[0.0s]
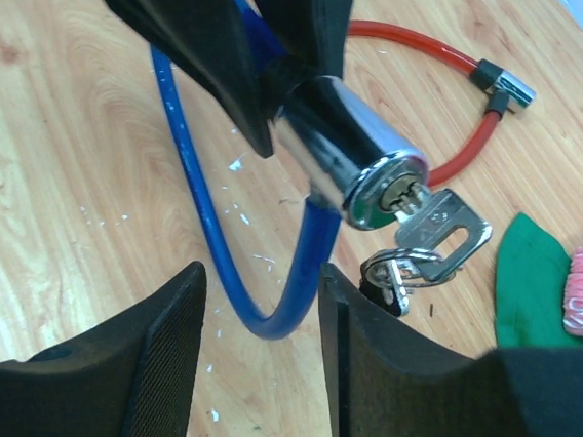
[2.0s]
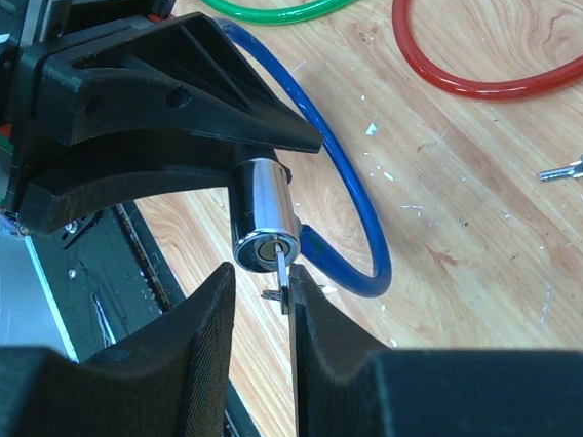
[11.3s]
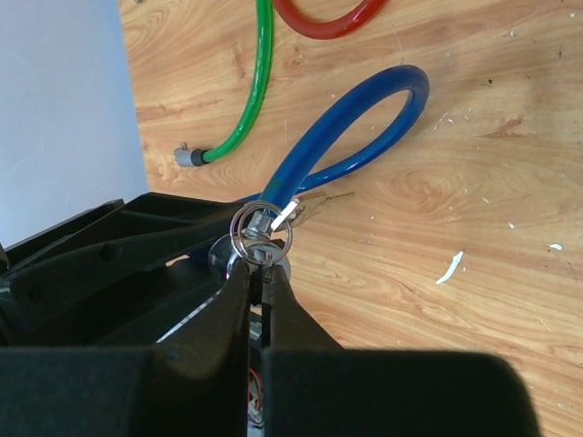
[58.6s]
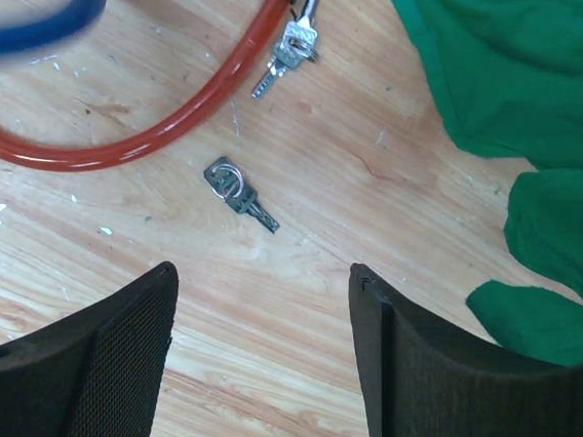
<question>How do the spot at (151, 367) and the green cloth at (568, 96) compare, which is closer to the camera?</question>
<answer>the spot at (151, 367)</answer>
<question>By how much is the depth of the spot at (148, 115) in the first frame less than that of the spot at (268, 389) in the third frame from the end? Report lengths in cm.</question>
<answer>5.1 cm</answer>
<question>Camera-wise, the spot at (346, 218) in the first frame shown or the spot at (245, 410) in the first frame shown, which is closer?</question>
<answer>the spot at (346, 218) in the first frame shown</answer>
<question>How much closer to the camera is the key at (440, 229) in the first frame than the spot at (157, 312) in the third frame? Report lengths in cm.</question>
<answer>10.3 cm</answer>
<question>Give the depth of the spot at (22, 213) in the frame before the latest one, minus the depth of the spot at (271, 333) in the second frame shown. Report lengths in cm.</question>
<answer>28.8 cm</answer>
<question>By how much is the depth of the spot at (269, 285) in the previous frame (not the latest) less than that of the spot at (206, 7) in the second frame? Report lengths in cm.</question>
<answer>32.7 cm</answer>
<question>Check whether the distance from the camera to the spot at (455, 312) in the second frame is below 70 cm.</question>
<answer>yes</answer>
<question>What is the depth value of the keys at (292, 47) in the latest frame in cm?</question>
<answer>24.9 cm</answer>
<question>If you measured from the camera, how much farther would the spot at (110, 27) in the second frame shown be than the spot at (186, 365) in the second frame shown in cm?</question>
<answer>7.2 cm</answer>
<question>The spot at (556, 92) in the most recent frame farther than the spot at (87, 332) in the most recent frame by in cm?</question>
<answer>18.7 cm</answer>
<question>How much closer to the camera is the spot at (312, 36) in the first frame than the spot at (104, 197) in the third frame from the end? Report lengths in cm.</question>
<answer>3.6 cm</answer>
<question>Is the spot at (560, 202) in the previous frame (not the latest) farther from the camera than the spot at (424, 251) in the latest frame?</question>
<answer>no</answer>
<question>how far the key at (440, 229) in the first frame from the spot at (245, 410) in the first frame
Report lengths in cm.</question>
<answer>20.4 cm</answer>
